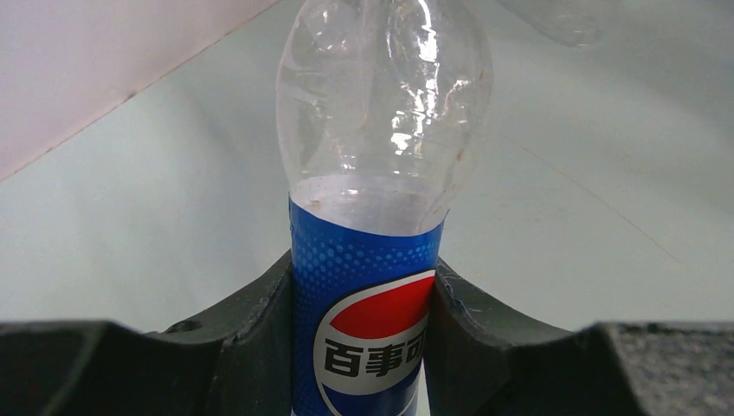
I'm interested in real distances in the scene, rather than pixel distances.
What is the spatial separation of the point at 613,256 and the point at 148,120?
578 millimetres

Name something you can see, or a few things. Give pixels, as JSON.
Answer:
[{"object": "bottle", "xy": [381, 104]}]

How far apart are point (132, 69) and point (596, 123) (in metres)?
0.62

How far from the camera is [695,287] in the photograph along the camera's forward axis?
288 millimetres

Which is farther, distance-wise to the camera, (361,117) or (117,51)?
(117,51)

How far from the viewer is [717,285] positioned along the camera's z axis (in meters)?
0.28

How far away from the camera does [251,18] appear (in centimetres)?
58.2

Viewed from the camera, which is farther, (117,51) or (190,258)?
(117,51)

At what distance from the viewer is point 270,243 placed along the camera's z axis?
1.259ft

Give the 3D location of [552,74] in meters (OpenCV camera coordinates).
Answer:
(0.203, -0.149, 0.409)

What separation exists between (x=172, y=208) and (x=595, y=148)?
1.508 feet

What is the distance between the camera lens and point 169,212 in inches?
16.99

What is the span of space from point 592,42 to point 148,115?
1.894ft

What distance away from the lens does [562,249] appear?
32.1 cm

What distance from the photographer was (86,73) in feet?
1.70

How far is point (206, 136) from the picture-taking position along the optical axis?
47.7 cm

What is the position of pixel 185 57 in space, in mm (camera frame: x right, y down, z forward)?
(-286, -235, 575)

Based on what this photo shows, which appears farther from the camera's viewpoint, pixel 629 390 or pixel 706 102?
pixel 706 102
